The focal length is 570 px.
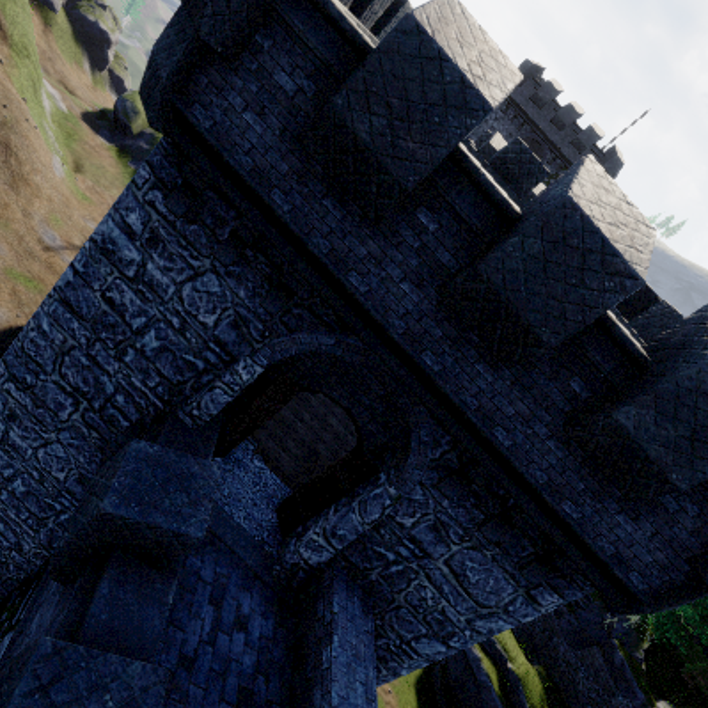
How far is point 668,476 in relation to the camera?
24.9ft

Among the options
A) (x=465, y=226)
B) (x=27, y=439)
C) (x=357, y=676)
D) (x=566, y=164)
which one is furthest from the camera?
(x=566, y=164)

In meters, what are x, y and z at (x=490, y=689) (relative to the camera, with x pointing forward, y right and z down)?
(26.00, 5.99, 15.10)

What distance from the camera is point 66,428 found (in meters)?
10.2

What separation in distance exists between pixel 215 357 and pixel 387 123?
4.52 metres

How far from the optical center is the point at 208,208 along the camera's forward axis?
27.0 feet

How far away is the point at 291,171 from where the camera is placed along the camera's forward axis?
740 centimetres

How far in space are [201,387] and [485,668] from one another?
2356 centimetres

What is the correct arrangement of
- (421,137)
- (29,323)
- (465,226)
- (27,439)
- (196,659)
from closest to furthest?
1. (421,137)
2. (465,226)
3. (196,659)
4. (29,323)
5. (27,439)

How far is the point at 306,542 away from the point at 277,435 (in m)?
3.57

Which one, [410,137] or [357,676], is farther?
[357,676]

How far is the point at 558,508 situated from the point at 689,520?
1.64m

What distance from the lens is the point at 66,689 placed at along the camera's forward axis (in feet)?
16.0

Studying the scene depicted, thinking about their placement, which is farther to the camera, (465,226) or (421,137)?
(465,226)

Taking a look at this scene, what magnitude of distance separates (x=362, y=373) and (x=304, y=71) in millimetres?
4934

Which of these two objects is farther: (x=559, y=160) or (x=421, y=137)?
(x=559, y=160)

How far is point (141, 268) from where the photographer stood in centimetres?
876

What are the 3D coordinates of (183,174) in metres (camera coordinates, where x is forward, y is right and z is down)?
(7.76, -2.40, -2.50)

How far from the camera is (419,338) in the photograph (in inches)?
313

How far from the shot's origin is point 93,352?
9468 mm

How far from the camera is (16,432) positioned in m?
10.4

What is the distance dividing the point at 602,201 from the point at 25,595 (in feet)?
40.9

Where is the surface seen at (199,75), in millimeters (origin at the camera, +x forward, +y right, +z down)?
(7149, -1991, -3540)
